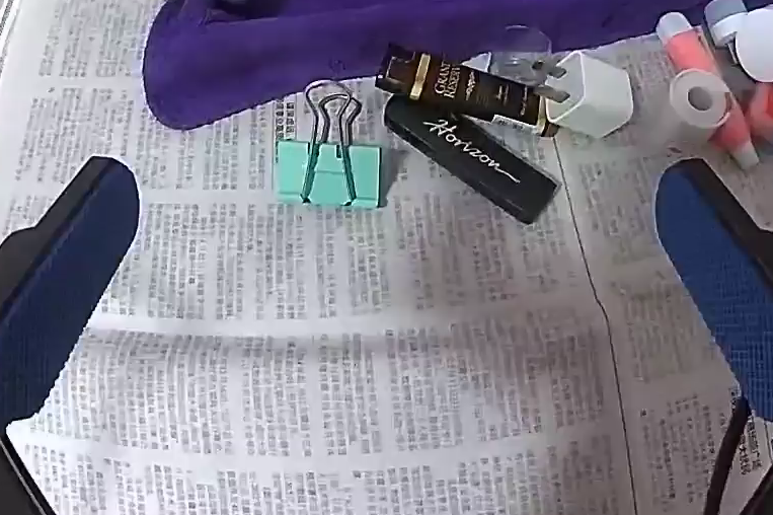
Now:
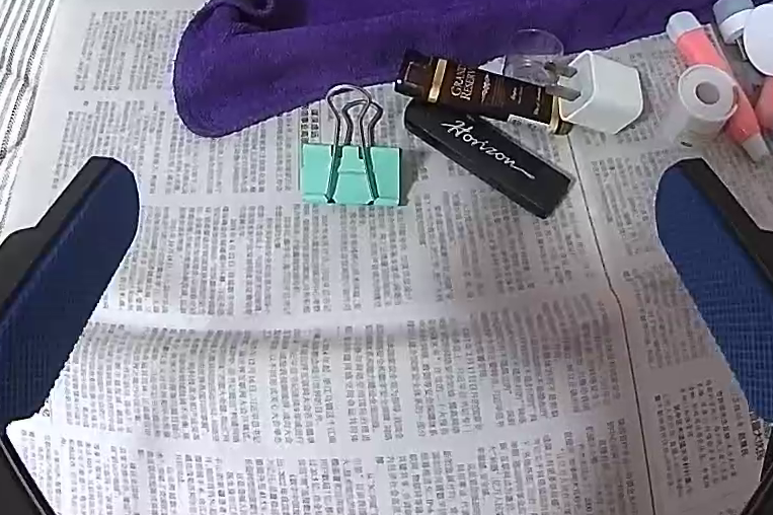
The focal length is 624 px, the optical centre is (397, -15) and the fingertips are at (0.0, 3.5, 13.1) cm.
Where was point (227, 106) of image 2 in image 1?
[199, 98]
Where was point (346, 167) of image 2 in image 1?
[323, 166]
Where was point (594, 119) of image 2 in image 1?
[581, 121]
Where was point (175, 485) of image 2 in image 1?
[144, 496]
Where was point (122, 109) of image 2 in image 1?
[88, 97]
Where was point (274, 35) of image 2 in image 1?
[250, 24]
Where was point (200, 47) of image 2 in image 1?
[172, 34]
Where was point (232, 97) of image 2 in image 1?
[204, 88]
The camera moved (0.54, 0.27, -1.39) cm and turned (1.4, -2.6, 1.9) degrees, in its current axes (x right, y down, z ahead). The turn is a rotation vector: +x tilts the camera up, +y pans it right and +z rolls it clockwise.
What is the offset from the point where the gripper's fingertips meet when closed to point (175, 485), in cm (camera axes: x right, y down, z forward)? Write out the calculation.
Match in image 1: (144, 496)
Lens distortion: too large to triangulate
Depth ~ 16.6 cm
Right of the camera ~ -8.3 cm
Down from the camera ~ 18.6 cm
From the fingertips = (right, down, depth) - fingertips = (-8.3, 18.6, 16.6) - (0.0, 3.5, 13.1) = (-8.3, 15.1, 3.5) cm
Is that point where the fingertips would close? no
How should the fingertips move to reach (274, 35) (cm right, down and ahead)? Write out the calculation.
Match in image 1: (250, 24)
Lens distortion: small
Corrected for the turn = (250, 24) rotated by (-1.4, 2.6, -1.9) degrees = (281, 43)
Disparity in y = 43 - 35 = 8 px, too small to triangulate
Depth ~ 27.0 cm
Right of the camera = (x - centre x) * depth / focal length = (274 - 397) * 27.0 / 624 = -5.3 cm
Down from the camera = (y - centre y) * depth / focal length = (35 - (-15)) * 27.0 / 624 = 2.2 cm
From the fingertips = (right, down, depth) - fingertips = (-5.3, 2.2, 27.0) - (0.0, 3.5, 13.1) = (-5.3, -1.3, 13.9) cm
Is that point where the fingertips would close? no
